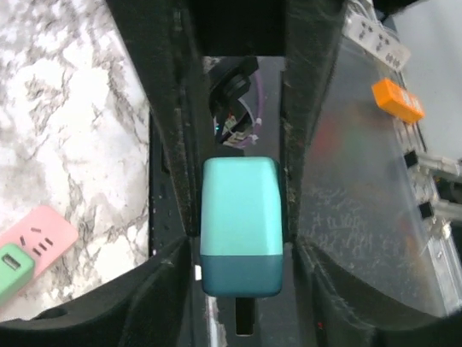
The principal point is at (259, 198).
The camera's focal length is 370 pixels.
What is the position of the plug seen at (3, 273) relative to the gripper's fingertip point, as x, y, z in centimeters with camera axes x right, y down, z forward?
[-16.9, 3.4, 10.3]
